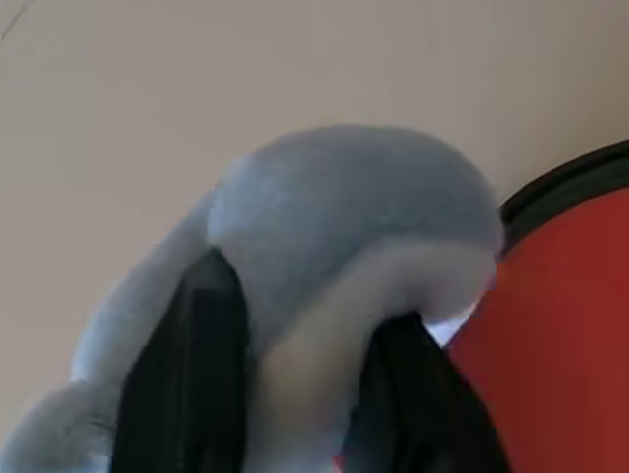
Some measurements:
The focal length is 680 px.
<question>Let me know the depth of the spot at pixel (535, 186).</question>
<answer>21.0 cm</answer>
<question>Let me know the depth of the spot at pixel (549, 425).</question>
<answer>19.0 cm</answer>
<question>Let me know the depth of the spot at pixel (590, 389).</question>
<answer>19.1 cm</answer>
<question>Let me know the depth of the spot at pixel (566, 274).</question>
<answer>20.1 cm</answer>
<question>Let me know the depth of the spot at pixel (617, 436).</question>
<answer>18.6 cm</answer>
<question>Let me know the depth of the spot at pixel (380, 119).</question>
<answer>23.8 cm</answer>
